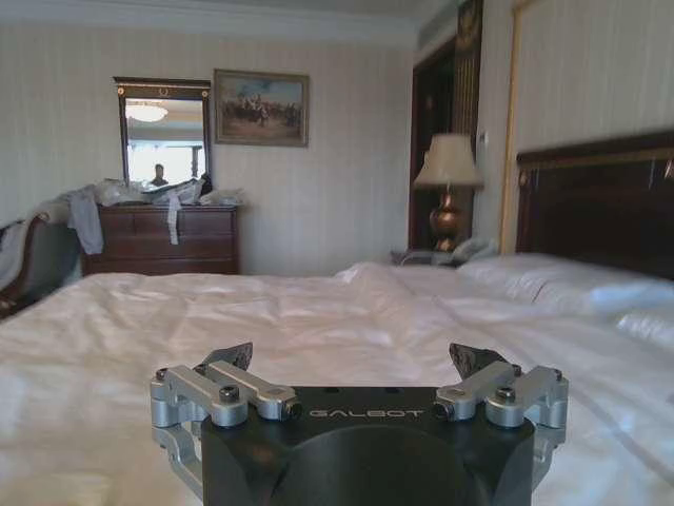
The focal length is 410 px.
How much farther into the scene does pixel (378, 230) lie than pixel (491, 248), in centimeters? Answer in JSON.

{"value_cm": 156}

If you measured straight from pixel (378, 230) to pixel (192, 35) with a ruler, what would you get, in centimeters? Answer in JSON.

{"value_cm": 230}

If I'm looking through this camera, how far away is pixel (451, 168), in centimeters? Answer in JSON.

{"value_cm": 247}

